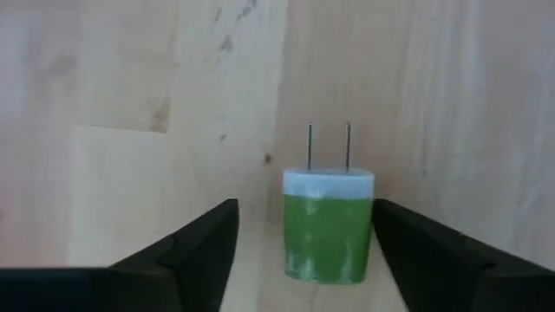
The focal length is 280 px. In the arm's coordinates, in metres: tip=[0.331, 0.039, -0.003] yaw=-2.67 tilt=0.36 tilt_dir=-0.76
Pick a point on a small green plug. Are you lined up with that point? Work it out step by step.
Small green plug: at (329, 224)
Going straight down, the gripper lands at: (305, 207)
Offset right in the picture ~ 0.008 m
Offset up in the picture ~ -0.001 m
Picture right, in the arm's axes = (cos(yaw), sin(yaw)) = (cos(-2.67), sin(-2.67)) = (-0.891, -0.454)
Picture up, in the arm's axes = (-sin(yaw), cos(yaw)) = (0.454, -0.891)
Move = offset right * picture right + offset up * picture up = 0.008 * (-0.891, -0.454) + (-0.001) * (0.454, -0.891) = (-0.008, -0.003) m
New position = tip + move = (0.331, 0.039) + (-0.008, -0.003) = (0.323, 0.036) m
Length of the move = sqrt((-0.008)**2 + (-0.003)**2) = 0.009 m
Lined up (within 0.02 m)? 0.009 < 0.02, so yes
